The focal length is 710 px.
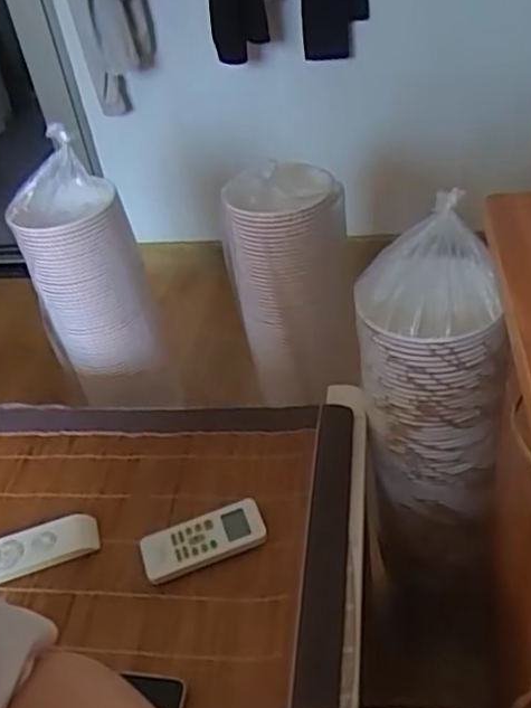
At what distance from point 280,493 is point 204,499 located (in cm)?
9.0

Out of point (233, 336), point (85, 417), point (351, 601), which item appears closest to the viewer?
point (351, 601)

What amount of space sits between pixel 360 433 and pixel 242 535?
0.710 feet

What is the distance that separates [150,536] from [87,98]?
4.345 feet

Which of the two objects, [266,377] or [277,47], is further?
[277,47]

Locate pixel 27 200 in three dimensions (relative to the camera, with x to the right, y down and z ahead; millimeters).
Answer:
(-360, -232, 1110)

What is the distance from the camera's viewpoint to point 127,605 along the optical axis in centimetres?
73.9

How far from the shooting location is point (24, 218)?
1.099m

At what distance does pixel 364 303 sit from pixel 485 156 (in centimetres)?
76.2

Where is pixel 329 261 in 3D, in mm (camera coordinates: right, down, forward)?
(95, -137, 1053)

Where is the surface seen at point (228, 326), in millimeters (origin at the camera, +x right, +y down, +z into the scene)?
(-104, -79, 2042)

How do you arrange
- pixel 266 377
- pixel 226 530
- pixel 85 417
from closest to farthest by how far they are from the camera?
pixel 226 530 < pixel 85 417 < pixel 266 377

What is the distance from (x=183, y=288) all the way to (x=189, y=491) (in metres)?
1.236

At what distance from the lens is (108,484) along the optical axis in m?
0.869

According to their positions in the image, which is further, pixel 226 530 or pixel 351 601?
pixel 226 530

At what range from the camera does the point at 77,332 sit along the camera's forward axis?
119.2 centimetres

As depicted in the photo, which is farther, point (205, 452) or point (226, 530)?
point (205, 452)

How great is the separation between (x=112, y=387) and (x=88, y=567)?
0.537 m

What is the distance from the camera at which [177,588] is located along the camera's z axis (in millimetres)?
744

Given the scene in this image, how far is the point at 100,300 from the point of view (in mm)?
1186

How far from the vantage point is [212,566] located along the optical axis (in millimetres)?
749

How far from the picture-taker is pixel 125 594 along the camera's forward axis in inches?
29.34

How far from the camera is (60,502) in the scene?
33.88 inches
